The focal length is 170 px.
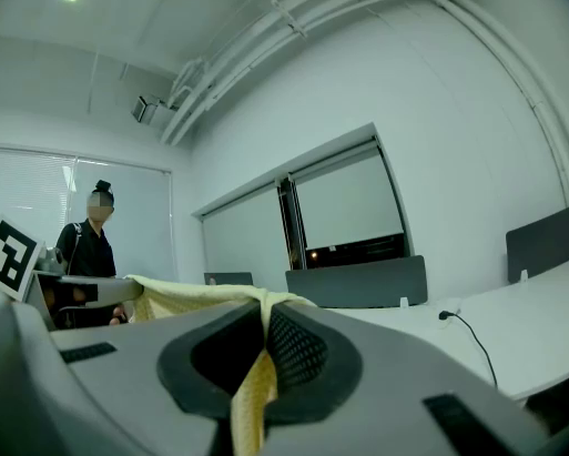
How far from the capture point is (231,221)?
174.0 centimetres

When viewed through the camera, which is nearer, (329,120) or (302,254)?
(329,120)

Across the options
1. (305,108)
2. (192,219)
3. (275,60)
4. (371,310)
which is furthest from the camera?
(192,219)

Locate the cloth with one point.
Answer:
(250, 404)

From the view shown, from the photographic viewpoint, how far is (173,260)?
68.93 inches

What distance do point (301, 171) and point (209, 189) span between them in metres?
1.098

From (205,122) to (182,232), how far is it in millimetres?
1527

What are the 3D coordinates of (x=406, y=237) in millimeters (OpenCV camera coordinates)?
(755, 70, 928)

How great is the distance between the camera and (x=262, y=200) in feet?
4.901

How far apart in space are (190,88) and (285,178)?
1.446 metres

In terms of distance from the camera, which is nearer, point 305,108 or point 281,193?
point 305,108

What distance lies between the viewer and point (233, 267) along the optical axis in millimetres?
1721

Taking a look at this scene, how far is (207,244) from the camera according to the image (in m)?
1.997

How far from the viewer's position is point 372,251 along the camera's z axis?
3.439 feet

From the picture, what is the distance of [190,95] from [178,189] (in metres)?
1.151

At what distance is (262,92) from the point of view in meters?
1.321

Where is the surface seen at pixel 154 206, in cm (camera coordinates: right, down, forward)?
(-154.0, -23.3, 165.1)

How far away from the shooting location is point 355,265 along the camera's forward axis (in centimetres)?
86.5
